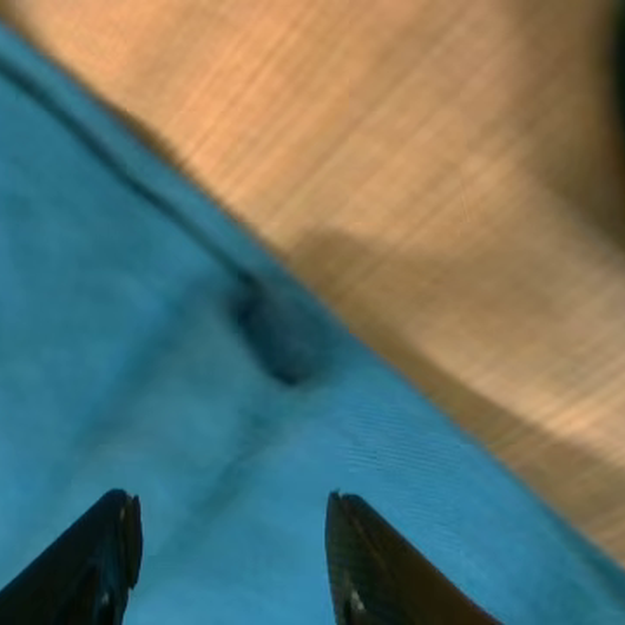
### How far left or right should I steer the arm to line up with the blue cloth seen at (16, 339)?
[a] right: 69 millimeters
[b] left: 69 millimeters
[b] left: 69 millimeters

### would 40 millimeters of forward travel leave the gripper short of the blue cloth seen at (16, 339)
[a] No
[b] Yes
[b] Yes

